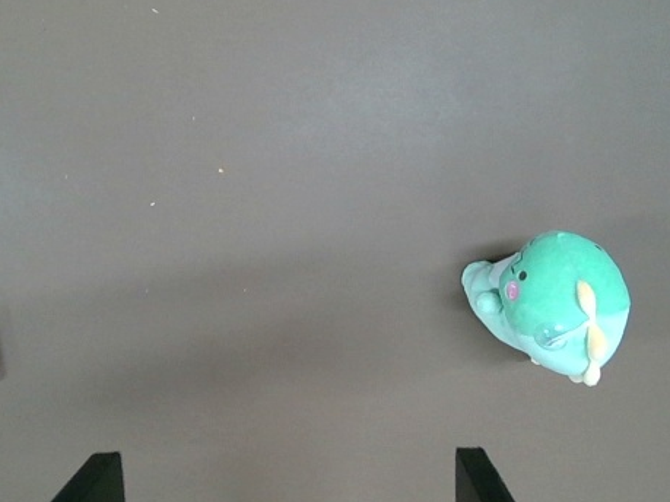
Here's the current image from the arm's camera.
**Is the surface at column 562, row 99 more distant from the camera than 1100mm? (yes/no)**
no

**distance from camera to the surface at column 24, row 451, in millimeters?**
660mm

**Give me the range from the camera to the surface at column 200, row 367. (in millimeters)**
645mm

